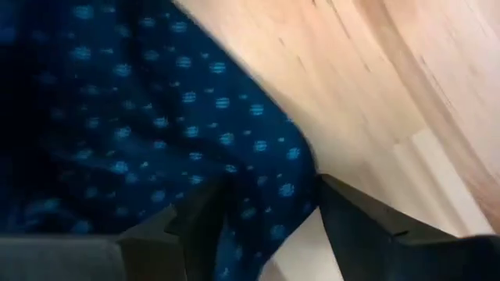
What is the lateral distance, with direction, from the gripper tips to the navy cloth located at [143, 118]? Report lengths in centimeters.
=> 5.4 to the left
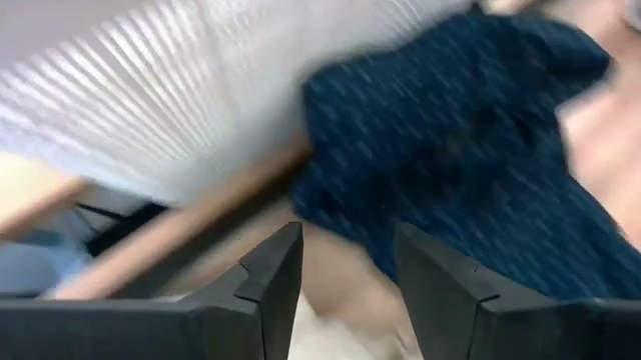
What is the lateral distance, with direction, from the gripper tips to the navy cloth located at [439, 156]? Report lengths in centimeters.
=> 7.9 to the right
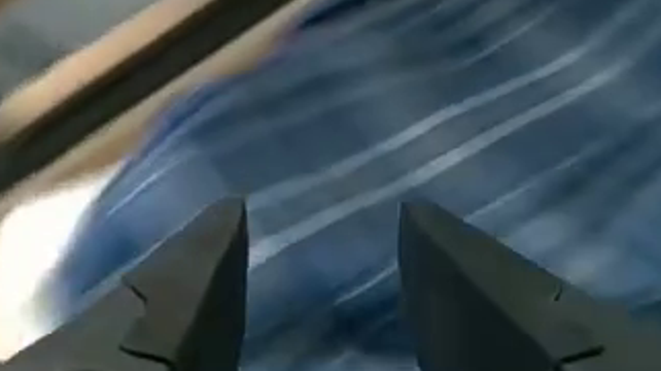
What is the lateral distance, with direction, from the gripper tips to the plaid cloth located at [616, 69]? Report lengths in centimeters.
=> 15.5 to the right
